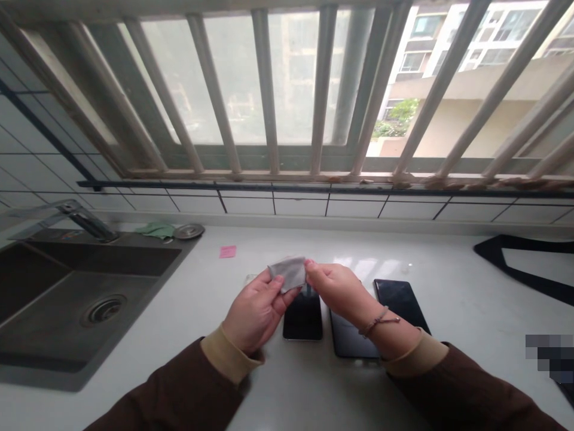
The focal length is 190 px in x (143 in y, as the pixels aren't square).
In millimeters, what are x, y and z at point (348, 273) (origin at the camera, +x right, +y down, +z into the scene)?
(96, 122, 299)

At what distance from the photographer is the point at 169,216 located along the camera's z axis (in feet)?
2.021

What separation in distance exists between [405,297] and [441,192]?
0.337 m

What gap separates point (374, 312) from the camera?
0.253 metres

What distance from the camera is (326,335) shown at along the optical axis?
329mm

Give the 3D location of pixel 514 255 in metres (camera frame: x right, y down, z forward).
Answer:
(0.547, 0.128, 0.453)

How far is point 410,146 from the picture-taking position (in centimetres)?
41.2

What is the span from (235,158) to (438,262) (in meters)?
0.600

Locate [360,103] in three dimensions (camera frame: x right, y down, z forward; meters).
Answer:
(0.171, -0.345, 0.446)

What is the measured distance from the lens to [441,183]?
1.467 ft

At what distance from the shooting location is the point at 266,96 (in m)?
0.362

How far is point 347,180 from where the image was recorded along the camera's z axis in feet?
1.523

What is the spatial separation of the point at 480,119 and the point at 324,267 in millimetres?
459

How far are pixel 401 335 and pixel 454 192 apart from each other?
445 mm

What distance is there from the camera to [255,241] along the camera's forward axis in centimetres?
62.4

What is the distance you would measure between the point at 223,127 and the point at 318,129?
20.1cm

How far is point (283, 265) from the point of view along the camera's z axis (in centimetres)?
31.9

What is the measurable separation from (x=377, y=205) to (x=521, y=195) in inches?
12.65
